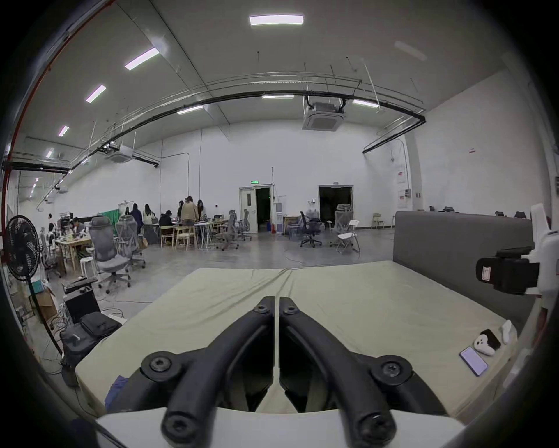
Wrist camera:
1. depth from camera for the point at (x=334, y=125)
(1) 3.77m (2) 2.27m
(1)
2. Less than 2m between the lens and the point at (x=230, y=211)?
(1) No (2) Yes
(1)
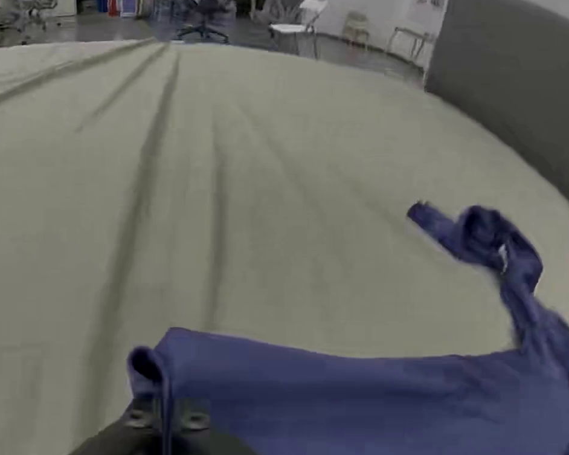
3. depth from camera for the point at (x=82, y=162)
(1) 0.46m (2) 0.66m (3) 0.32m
(3)
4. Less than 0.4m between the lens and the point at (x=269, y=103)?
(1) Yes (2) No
(2)
